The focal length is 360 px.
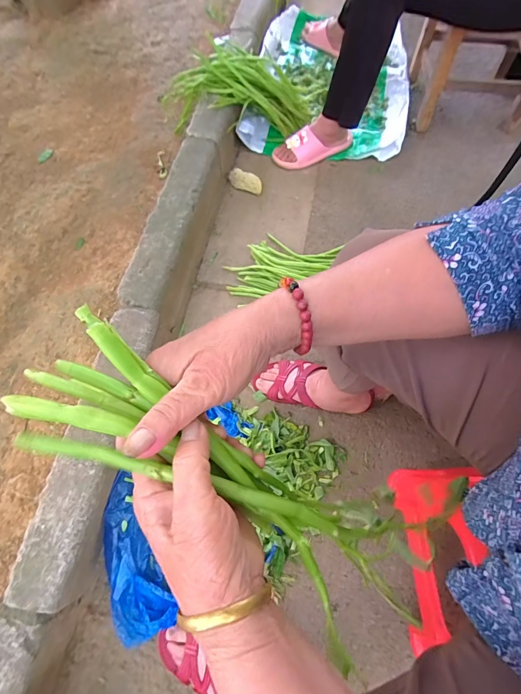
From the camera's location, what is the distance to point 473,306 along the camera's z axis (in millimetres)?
257

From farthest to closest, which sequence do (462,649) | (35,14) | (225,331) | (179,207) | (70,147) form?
(35,14) > (70,147) > (179,207) > (462,649) > (225,331)

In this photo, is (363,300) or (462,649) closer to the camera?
(363,300)

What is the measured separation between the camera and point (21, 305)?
31.92 inches

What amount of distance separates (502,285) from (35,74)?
1.557m

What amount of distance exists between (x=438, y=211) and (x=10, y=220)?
1.110 m

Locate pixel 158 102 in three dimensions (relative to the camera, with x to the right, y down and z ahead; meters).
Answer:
(-0.314, -0.751, 1.092)

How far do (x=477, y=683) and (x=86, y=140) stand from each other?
133.9 centimetres

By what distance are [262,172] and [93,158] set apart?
19.09 inches

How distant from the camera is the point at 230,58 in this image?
0.914 metres

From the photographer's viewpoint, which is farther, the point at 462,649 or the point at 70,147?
the point at 70,147

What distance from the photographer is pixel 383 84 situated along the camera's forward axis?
3.635 feet

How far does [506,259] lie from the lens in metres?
0.246

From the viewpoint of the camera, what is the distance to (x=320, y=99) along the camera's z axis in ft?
3.621

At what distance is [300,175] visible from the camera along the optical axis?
99.6 centimetres

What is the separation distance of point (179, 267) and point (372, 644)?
78.6 cm

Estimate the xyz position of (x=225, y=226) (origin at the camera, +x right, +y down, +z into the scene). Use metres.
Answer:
(-0.091, -0.316, 0.931)

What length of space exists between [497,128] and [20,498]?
1518 millimetres

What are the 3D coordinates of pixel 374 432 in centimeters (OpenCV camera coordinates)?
(22.9, 17.1, 71.6)

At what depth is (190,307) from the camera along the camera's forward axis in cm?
84.3

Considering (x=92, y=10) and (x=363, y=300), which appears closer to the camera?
(x=363, y=300)

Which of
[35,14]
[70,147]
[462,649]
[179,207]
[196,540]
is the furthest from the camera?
[35,14]

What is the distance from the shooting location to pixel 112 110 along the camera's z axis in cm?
108.2
